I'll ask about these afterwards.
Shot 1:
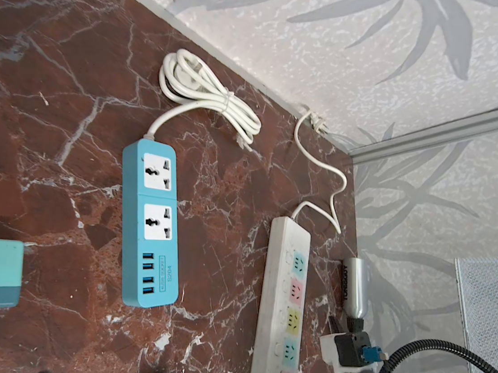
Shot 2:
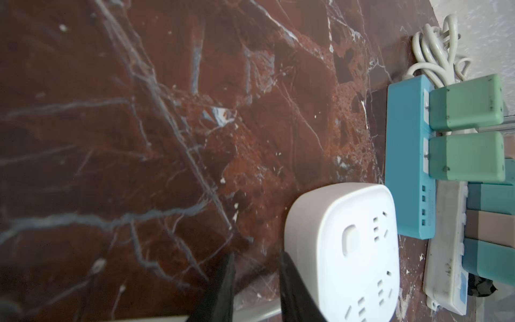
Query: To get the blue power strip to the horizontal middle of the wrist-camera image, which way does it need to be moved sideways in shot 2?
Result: left
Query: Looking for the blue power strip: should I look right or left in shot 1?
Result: left
